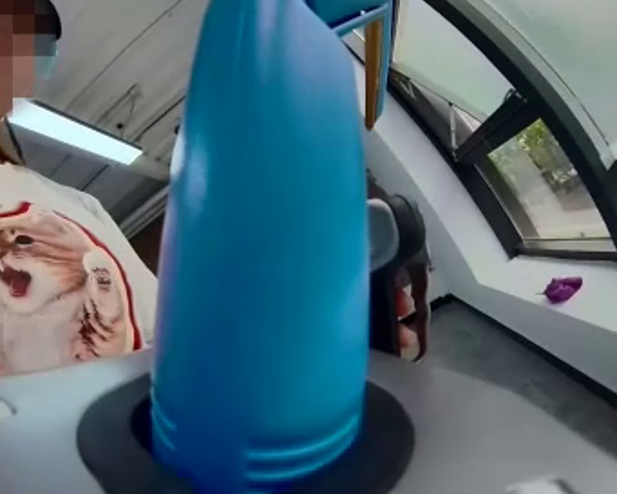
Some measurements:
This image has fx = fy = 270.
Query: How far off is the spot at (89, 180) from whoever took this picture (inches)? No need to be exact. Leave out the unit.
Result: 87
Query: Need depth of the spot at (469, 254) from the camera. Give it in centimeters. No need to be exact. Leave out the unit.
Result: 160
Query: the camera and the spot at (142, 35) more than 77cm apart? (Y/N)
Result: Y.
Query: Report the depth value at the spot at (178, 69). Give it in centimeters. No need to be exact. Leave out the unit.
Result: 171
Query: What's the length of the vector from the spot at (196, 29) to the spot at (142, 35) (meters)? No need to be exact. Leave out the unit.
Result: 0.41
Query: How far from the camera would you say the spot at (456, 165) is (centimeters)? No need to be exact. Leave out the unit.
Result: 157
